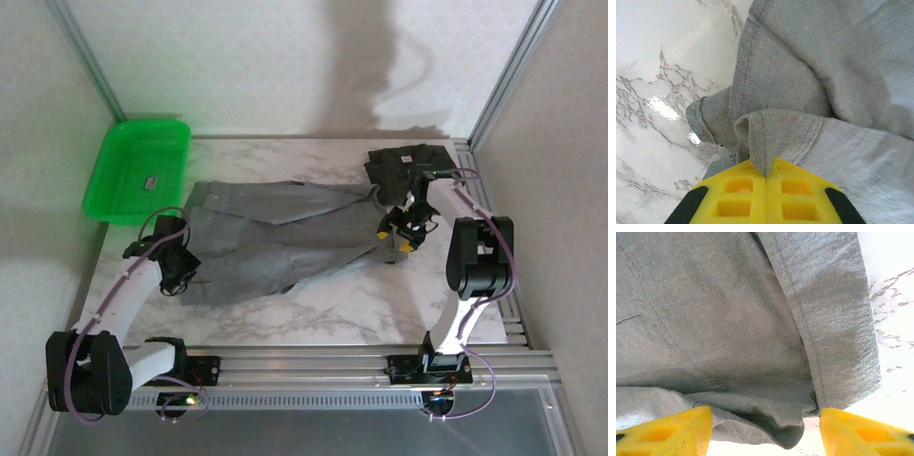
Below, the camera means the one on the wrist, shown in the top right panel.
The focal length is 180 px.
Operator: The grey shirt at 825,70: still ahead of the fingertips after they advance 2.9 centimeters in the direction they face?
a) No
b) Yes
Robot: b
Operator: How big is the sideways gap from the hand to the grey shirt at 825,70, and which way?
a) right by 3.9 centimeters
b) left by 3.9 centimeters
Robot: a
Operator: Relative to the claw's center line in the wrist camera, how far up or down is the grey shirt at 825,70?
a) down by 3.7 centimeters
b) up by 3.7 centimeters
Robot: b
